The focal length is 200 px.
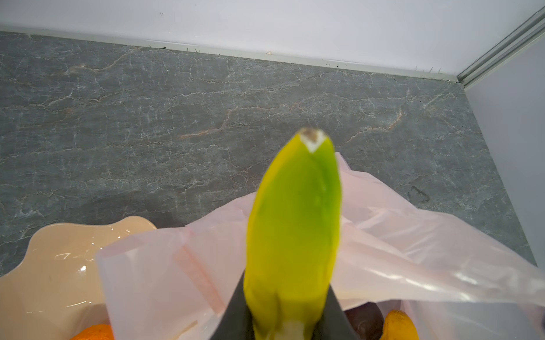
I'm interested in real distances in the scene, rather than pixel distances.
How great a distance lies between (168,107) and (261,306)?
15.48 inches

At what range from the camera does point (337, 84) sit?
451 millimetres

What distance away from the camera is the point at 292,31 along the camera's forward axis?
16.84 inches

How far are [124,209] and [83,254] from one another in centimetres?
6.9

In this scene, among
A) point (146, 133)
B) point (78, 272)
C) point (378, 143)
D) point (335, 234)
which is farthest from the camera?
point (378, 143)

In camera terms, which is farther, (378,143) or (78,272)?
(378,143)

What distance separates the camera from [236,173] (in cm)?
35.0

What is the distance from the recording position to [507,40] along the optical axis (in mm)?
451

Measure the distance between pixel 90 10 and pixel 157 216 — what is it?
1.266 ft

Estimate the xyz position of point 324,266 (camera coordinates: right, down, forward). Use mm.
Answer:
(16, 28, 62)

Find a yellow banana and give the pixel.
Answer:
[295, 220]

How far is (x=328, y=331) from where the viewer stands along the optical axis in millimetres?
60

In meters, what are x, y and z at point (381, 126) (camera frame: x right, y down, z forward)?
(0.244, -0.092, 0.433)

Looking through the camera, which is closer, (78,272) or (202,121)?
(78,272)

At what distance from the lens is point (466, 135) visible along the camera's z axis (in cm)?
47.0

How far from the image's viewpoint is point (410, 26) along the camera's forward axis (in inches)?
17.48

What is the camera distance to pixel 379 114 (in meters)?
0.44

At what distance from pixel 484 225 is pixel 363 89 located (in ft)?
1.20

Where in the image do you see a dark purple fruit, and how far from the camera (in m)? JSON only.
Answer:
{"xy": [364, 321], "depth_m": 0.262}
